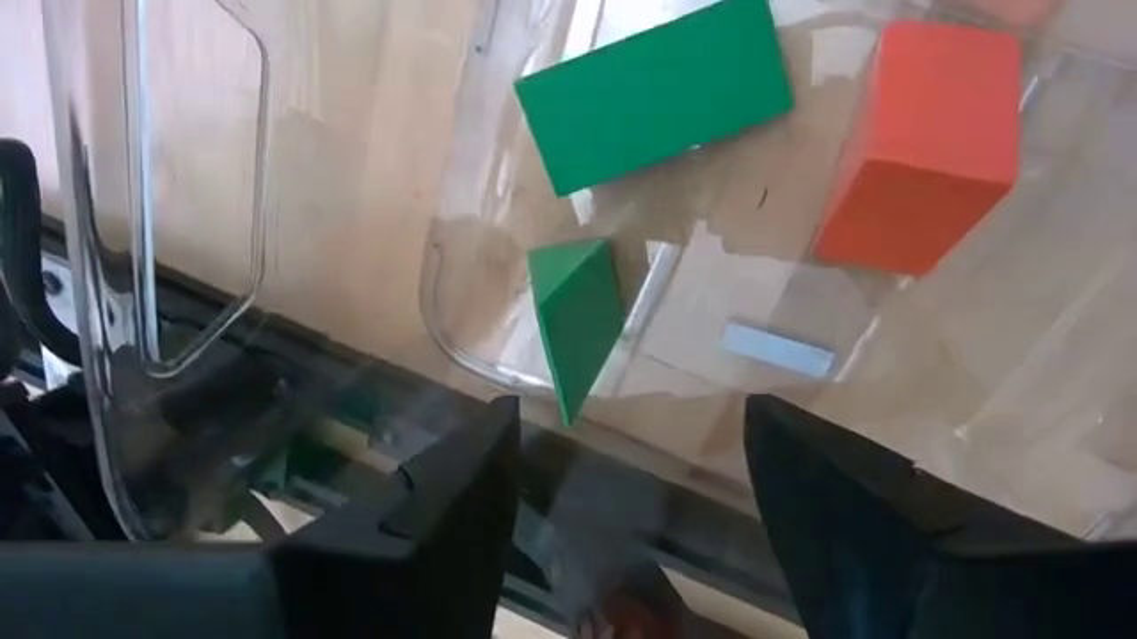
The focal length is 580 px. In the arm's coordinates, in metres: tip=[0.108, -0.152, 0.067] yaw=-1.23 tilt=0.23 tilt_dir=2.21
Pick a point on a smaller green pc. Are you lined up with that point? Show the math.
Smaller green pc: pixel (581, 320)
Going straight down, the gripper lands at: (662, 282)
Offset right in the picture ≈ -0.019 m
Offset up in the picture ≈ 0.001 m
Picture right, in the arm's axes = (cos(yaw), sin(yaw)) = (cos(-1.23), sin(-1.23)) = (0.334, -0.942)
Picture up, in the arm's axes = (-sin(yaw), cos(yaw)) = (0.942, 0.334)
Move = offset right × picture right + offset up × picture up = -0.019 × (0.334, -0.942) + 0.001 × (0.942, 0.334) = (-0.005, 0.018) m
Target = tip + move = (0.108, -0.152) + (-0.005, 0.018) = (0.103, -0.134) m
Distance to move = √((-0.005)² + 0.018²) = 0.019 m
Lined up (within 0.02 m)? 0.019 < 0.02, so yes
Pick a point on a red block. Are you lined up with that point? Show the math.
Red block: pixel (921, 146)
Going straight down, the gripper lands at: (662, 282)
Offset right in the picture ≈ 0.056 m
Offset up in the picture ≈ 0.047 m
Picture right, in the arm's axes = (cos(yaw), sin(yaw)) = (cos(-1.23), sin(-1.23)) = (0.334, -0.942)
Picture up, in the arm's axes = (-sin(yaw), cos(yaw)) = (0.942, 0.334)
Move = offset right × picture right + offset up × picture up = 0.056 × (0.334, -0.942) + 0.047 × (0.942, 0.334) = (0.063, -0.037) m
Target = tip + move = (0.108, -0.152) + (0.063, -0.037) = (0.171, -0.189) m
Distance to move = √(0.063² + (-0.037)²) = 0.073 m
Lined up (within 0.02 m)? 0.073 ≥ 0.02, so no
